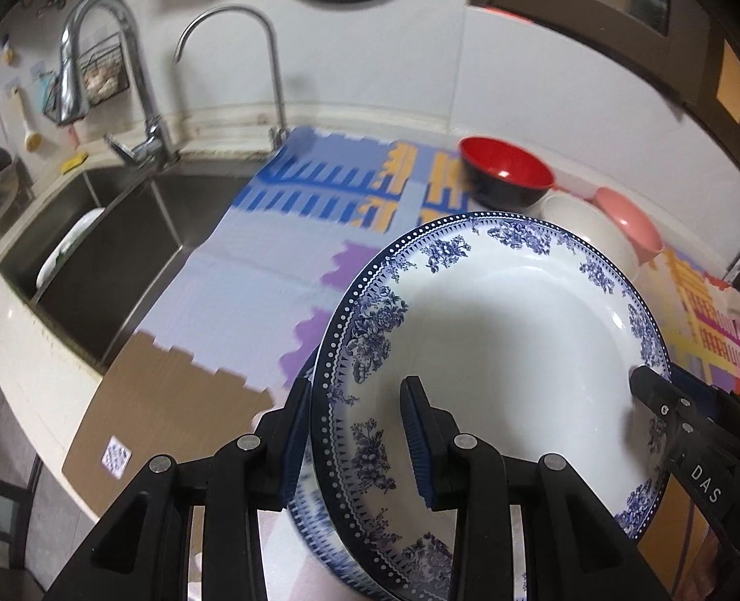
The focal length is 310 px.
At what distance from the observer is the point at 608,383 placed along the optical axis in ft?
0.401

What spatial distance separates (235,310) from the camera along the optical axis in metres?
0.235

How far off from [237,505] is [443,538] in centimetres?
8.1

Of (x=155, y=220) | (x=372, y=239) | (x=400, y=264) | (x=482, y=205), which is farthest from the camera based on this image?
(x=155, y=220)

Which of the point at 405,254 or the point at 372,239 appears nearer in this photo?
the point at 405,254

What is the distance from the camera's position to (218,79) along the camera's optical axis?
0.380 meters

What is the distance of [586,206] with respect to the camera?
278 millimetres

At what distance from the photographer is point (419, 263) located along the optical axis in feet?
0.497

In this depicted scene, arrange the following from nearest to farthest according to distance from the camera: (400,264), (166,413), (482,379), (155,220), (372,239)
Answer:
(482,379) → (400,264) → (166,413) → (372,239) → (155,220)

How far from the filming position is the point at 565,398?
12.1 centimetres

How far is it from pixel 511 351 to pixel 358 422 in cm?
8.0

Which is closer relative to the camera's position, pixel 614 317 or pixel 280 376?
pixel 614 317

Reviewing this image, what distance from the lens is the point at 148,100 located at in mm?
325

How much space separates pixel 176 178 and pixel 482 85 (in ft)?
1.656

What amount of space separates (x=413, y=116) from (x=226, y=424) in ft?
1.459

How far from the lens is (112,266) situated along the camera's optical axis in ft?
1.309

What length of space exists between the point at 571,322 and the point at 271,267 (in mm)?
240

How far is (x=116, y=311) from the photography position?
426 mm

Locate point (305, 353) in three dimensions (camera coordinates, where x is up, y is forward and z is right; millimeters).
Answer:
(-38, 214, -46)

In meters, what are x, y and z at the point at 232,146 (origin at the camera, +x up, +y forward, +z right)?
(0.268, 0.438, -0.234)

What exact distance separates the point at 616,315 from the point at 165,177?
24.82 inches

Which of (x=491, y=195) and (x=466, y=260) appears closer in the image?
(x=466, y=260)

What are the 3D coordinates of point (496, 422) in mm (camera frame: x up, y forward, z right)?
(-52, 116, 55)
